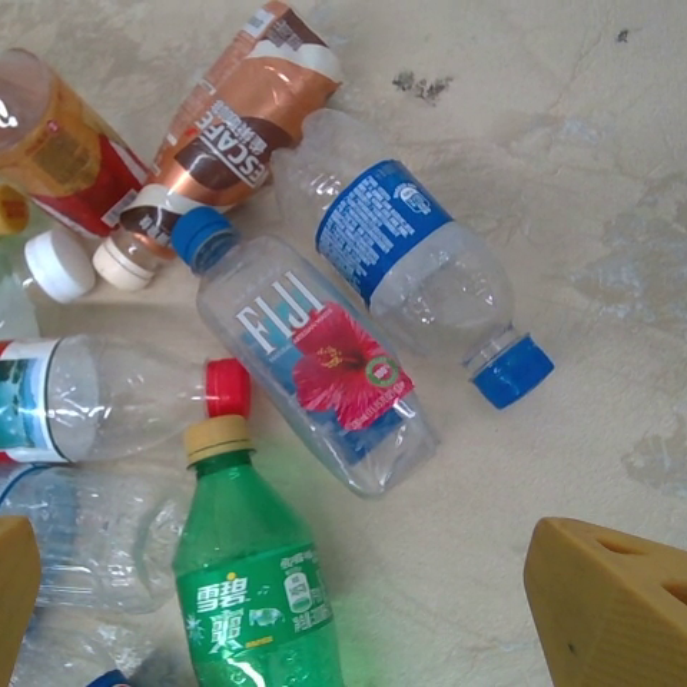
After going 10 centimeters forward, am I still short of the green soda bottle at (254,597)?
no
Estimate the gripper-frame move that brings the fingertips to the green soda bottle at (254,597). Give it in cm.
1.0 centimeters to the left; 11.1 centimeters down; 7.8 centimeters forward
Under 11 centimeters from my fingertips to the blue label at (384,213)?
no
